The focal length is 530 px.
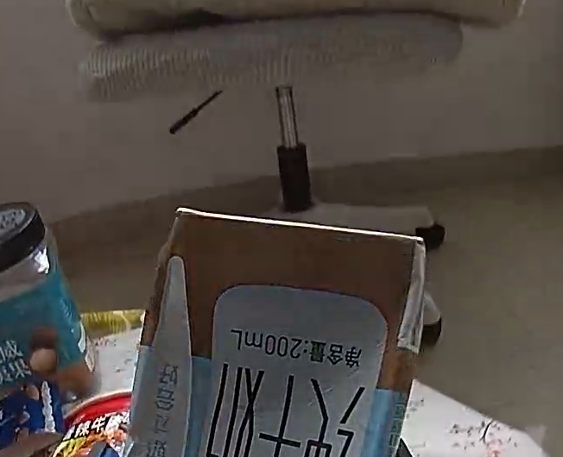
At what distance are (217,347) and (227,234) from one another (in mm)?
22

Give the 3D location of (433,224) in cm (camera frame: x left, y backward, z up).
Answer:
(-31.5, -107.9, 1.5)

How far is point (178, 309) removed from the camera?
10.1 cm

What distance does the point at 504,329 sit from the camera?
32.81 inches

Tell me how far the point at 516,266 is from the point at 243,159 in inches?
26.75

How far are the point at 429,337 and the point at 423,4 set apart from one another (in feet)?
1.650

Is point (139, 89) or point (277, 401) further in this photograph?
point (139, 89)

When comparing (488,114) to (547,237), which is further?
(488,114)

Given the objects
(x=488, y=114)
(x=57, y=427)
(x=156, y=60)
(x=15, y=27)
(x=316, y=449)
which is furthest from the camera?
(x=488, y=114)

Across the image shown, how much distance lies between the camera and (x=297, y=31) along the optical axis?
57.2 cm

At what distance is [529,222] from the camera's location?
3.795 feet

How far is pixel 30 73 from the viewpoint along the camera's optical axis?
1101mm

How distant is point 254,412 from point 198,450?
13 millimetres

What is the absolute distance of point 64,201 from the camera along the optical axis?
49.38 inches

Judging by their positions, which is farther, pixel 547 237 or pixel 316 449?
pixel 547 237

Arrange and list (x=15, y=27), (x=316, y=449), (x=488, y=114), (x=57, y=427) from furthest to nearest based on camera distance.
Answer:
(x=488, y=114) > (x=15, y=27) > (x=57, y=427) > (x=316, y=449)

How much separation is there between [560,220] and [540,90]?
396 mm

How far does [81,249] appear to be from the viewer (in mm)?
1273

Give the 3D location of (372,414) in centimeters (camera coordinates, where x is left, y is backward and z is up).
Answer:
(-1.6, -8.8, -3.2)

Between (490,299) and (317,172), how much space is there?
0.577m

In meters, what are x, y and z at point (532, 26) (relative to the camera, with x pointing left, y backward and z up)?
(-0.659, -1.235, 0.561)

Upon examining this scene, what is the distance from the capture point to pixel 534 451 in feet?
1.052

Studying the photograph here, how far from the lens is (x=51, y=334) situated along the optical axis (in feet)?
1.236
